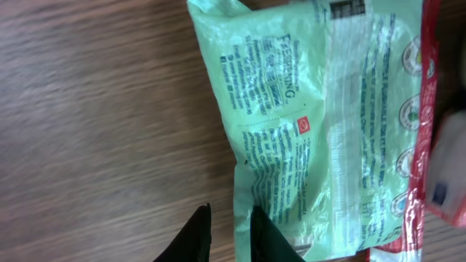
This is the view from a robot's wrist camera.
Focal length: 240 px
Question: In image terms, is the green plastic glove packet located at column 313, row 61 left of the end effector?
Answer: No.

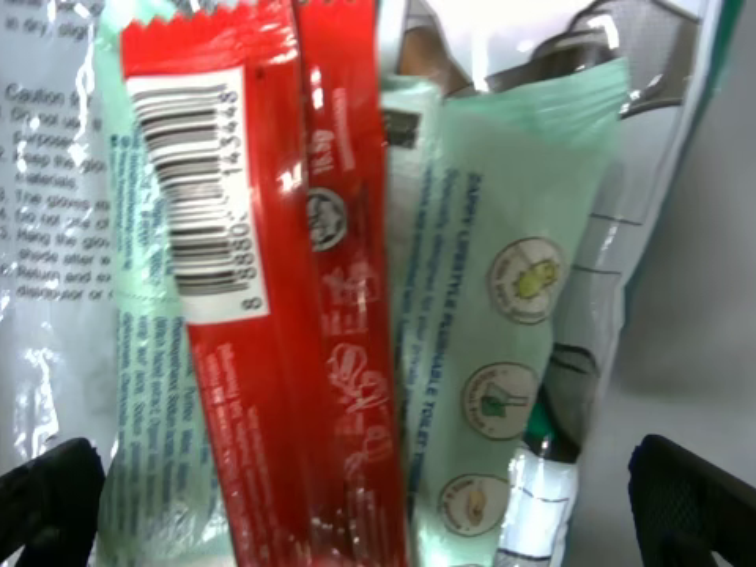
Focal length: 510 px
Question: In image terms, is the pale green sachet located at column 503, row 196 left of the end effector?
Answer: No.

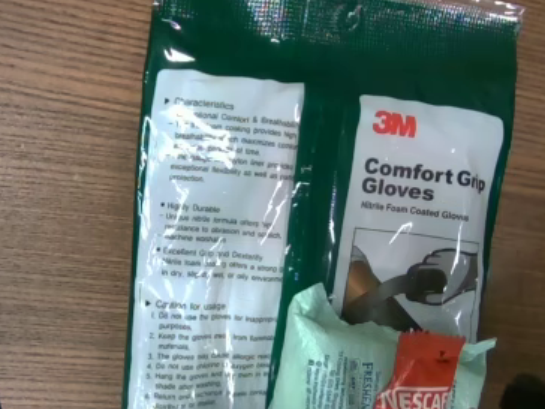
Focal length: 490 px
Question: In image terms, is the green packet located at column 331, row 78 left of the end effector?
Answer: No.

